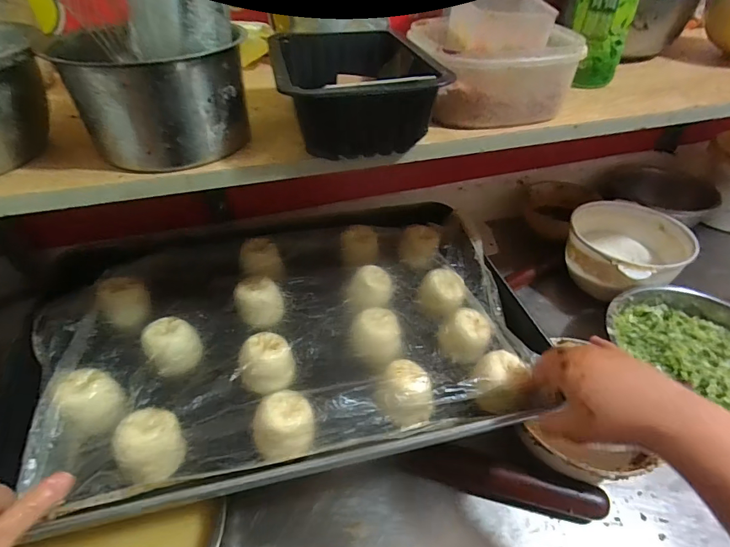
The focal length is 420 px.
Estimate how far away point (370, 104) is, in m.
0.37
